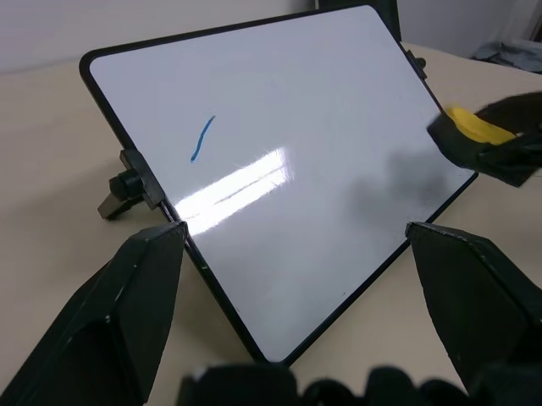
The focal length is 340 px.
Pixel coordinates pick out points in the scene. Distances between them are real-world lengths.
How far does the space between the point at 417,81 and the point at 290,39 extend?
14.8 centimetres

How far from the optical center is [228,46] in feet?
0.78

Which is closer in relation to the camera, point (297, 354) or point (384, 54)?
point (297, 354)

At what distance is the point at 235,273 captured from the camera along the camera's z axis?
0.596 feet

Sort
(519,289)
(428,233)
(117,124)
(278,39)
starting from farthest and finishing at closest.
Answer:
1. (278,39)
2. (117,124)
3. (428,233)
4. (519,289)

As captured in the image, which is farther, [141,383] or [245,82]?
[245,82]

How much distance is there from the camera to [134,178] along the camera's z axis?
0.17 meters

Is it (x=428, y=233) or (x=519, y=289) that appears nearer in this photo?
(x=519, y=289)

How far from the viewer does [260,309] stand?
0.595 ft

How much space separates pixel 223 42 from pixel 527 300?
23.6 cm

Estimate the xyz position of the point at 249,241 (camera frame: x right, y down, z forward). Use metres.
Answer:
(-0.012, 0.021, 0.192)

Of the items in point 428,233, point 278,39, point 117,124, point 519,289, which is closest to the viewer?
point 519,289

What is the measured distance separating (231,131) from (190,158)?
3.5 centimetres

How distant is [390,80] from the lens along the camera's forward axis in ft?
1.02

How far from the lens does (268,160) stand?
218 millimetres

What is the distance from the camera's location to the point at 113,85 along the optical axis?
0.19 meters

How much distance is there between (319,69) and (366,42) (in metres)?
0.08

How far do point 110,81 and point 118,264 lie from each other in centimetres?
15.4

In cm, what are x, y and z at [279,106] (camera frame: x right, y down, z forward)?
(0.6, -7.1, 23.9)

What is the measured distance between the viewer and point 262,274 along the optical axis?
0.19 m

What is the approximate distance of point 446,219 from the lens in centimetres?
30.0

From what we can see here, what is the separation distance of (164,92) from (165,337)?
159 millimetres

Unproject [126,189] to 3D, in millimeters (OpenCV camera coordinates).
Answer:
(-70, -7, 163)
